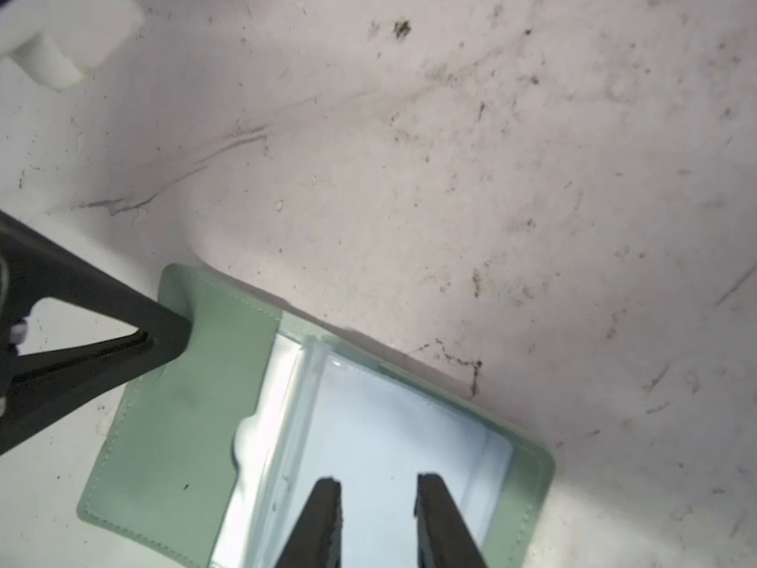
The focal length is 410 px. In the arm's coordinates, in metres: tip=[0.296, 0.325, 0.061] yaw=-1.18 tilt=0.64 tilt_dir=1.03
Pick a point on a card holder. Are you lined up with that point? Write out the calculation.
Card holder: at (188, 448)
Spot straight below the gripper: (425, 440)
Offset right in the image ≈ -0.100 m
Offset up in the image ≈ -0.017 m
Image right, in the arm's axes = (cos(yaw), sin(yaw)) = (cos(-1.18), sin(-1.18)) = (0.381, -0.925)
Image up, in the arm's axes = (-sin(yaw), cos(yaw)) = (0.925, 0.381)
Move = offset right · image right + offset up · image up = -0.100 · (0.381, -0.925) + (-0.017) · (0.925, 0.381) = (-0.054, 0.086) m
Target = tip + move = (0.296, 0.325) + (-0.054, 0.086) = (0.242, 0.411) m
Length of the move = √((-0.054)² + 0.086²) = 0.102 m
Lined up (within 0.02 m)? 0.102 ≥ 0.02, so no
